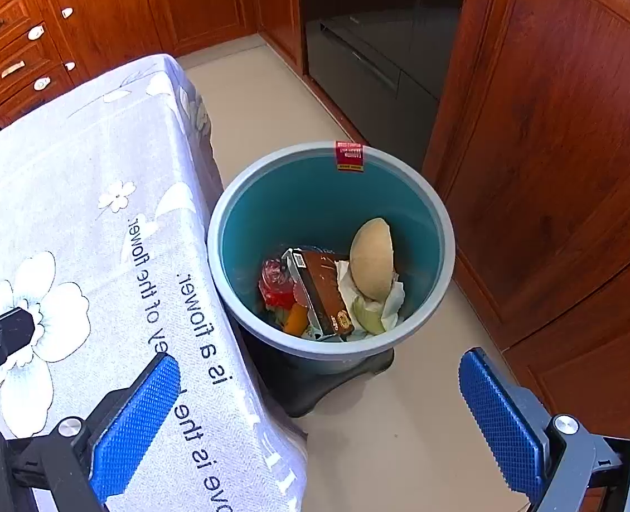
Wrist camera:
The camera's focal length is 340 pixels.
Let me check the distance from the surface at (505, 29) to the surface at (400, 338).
0.376 m
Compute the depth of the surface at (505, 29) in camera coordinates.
0.297 m
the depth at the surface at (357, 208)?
0.434 m
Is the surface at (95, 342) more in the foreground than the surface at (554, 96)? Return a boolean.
True
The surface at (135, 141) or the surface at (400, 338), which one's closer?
The surface at (400, 338)
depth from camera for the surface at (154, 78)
0.388 m
